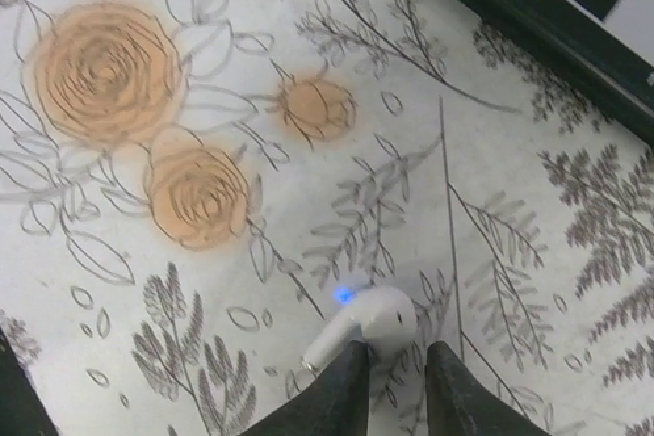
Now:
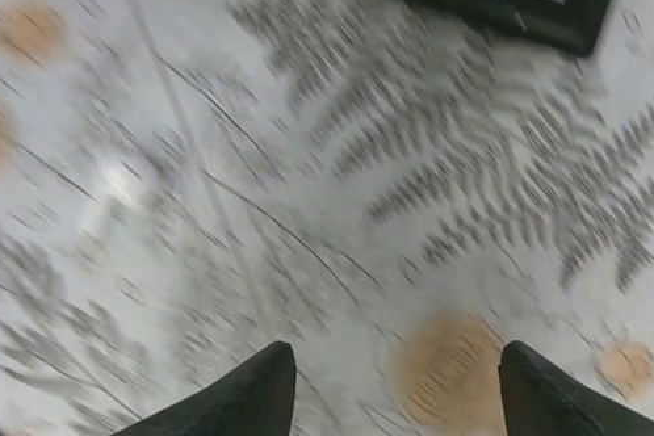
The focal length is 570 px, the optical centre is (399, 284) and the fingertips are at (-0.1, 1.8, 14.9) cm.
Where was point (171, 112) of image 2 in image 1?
[448, 255]
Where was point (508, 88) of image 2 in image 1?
out of view
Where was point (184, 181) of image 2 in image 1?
[433, 332]
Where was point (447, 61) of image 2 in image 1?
out of view
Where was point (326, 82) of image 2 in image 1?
[624, 273]
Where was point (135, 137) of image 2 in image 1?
[394, 263]
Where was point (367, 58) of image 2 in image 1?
out of view
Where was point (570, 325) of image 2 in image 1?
out of view
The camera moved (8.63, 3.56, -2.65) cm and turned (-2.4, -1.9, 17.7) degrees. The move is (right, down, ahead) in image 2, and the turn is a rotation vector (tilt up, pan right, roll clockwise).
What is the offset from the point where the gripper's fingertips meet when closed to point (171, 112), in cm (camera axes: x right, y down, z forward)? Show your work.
Match in image 1: (448, 255)
Lens distortion: small
Without the rotation = (448, 255) rotated by (2.4, 1.9, -17.7) degrees = (452, 215)
Parallax in x = 452 − 171 = 281 px
Pixels from centre = 452 − 399 = 53 px
Depth = (focal length × move right − pixels from centre × move ahead) / parallax = (570 × 8.63 − 53 × (-2.65)) / 281 = (4919.1 − (-140.45)) / 281 = 5059.55 / 281 = 18.0 cm
Right of the camera = (x − centre x) × depth / focal length = (171 − 399) × 18.0 / 570 = -7.2 cm
Down from the camera = (y − centre y) × depth / focal length = (112 − 284) × 18.0 / 570 = -5.4 cm
From the fingertips = (right, down, depth) − fingertips = (-7.2, -5.4, 18.0) − (-0.1, 1.8, 14.9) = (-7.1, -7.2, 3.1) cm
Would the fingertips close on that exact spot? no
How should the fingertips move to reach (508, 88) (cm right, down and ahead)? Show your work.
Match in image 1: out of view, so can't triangulate
Estimated depth ≈ 18.4 cm
Right of the camera = (x − centre x) × depth / focal length = (508 − 399) × 18.4 / 570 = 3.5 cm
Down from the camera = (y − centre y) × depth / focal length = (88 − 284) × 18.4 / 570 = -6.3 cm
From the fingertips = (right, down, depth) − fingertips = (3.5, -6.3, 18.4) − (-0.1, 1.8, 14.9) = (3.6, -8.1, 3.5) cm
Would the fingertips close on that exact spot? no
